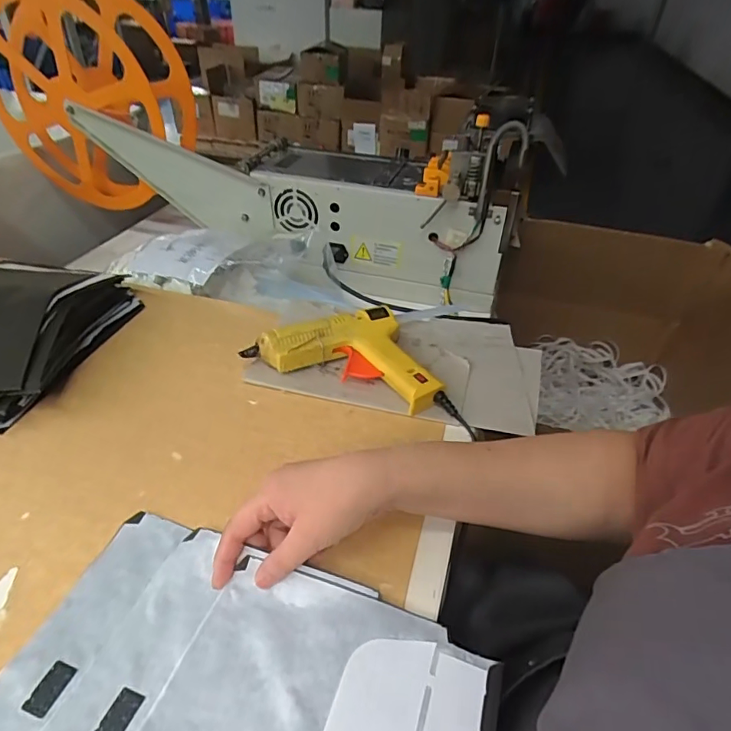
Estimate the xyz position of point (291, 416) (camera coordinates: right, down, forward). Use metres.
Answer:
(-0.076, 0.052, 0.510)

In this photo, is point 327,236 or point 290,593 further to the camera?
point 327,236

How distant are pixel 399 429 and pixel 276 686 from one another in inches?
10.05

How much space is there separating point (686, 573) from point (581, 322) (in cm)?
127.8

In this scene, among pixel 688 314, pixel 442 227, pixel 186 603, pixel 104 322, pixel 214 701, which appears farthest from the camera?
pixel 688 314

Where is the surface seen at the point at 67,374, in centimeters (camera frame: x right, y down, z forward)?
(-31.9, 0.9, 53.2)

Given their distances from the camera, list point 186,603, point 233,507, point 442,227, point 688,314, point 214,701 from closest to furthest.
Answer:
point 214,701, point 186,603, point 233,507, point 442,227, point 688,314

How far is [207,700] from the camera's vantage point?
1.010 ft

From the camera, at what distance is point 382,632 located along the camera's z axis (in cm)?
33.7

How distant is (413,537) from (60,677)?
0.842 ft

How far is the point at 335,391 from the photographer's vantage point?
1.737 feet

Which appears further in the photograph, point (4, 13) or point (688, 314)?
point (688, 314)

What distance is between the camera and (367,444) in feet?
1.628

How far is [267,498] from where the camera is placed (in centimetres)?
34.6

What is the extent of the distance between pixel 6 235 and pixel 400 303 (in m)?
0.744

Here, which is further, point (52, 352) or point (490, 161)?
point (490, 161)

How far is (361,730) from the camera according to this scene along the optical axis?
294 mm

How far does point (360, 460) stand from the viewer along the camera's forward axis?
351mm

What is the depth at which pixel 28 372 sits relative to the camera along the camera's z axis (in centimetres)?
48.5

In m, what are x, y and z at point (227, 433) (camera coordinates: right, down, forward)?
(-0.136, 0.067, 0.488)

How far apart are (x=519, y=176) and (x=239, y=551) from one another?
23.60 inches

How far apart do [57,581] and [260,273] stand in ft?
1.751

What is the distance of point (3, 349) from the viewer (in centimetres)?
49.3
